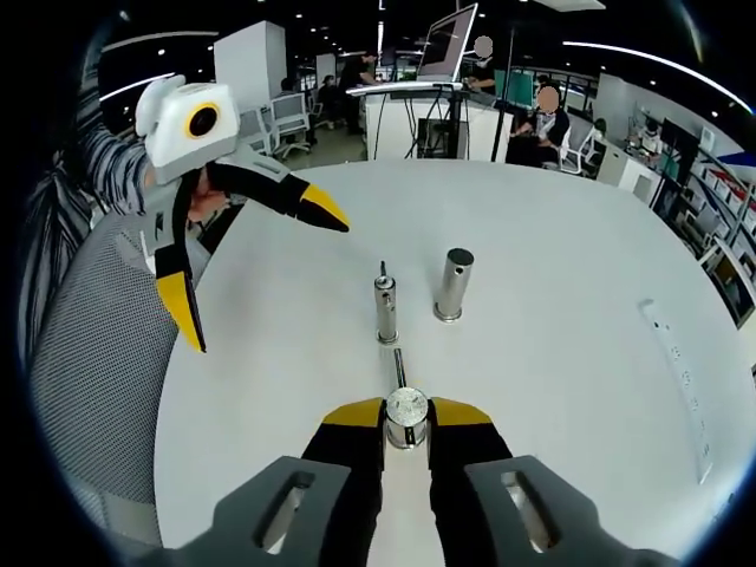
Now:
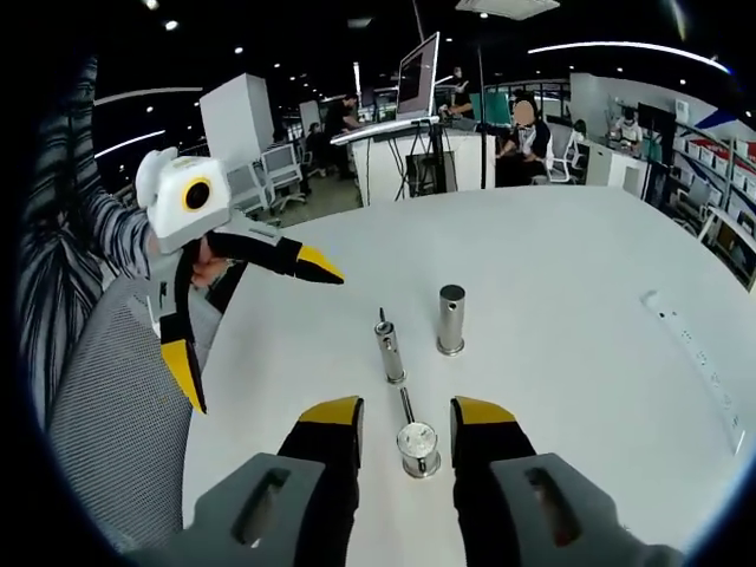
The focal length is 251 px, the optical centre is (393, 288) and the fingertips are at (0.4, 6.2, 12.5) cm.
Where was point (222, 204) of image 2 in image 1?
[229, 133]
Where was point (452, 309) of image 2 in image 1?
[458, 274]
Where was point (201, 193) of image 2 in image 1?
[207, 119]
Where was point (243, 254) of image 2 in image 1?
[243, 189]
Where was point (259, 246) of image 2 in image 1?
[262, 181]
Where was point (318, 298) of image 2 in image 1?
[318, 244]
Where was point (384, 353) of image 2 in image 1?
[380, 310]
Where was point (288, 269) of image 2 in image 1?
[290, 210]
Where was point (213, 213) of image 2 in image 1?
[218, 141]
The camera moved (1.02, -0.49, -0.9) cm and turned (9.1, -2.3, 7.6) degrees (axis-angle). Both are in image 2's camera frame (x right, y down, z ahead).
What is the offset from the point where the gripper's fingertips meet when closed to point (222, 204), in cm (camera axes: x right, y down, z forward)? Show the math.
In image 1: (229, 133)
Lens distortion: too large to triangulate
Depth ≈ 16.8 cm
Right of the camera ≈ -14.5 cm
Down from the camera ≈ -7.1 cm
Offset = (right, down, depth) − fingertips = (-14.5, -7.1, 16.8) − (0.4, 6.2, 12.5) = (-14.9, -13.3, 4.3) cm
Would the fingertips close on that exact spot? no
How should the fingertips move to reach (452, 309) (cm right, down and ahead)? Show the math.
In image 1: (458, 274)
Lens distortion: small
With the camera's turn undone = (458, 274) rotated by (-9.1, 2.3, -7.6) degrees = (469, 305)
Disparity in x = 469 − 452 = 17 px
Pixels from centre = 469 − 393 = 76 px
Depth = (focal length × move right − pixels from centre × move ahead) / disparity = (251 × 1.02 − 76 × (-0.9)) / 17 = (256.02 − (-68.4)) / 17 = 324.42 / 17 = 19.1 cm
Right of the camera ≈ 4.6 cm
Down from the camera ≈ 1.7 cm
Offset = (right, down, depth) − fingertips = (4.6, 1.7, 19.1) − (0.4, 6.2, 12.5) = (4.2, -4.5, 6.6) cm
Would the fingertips close on that exact spot? no
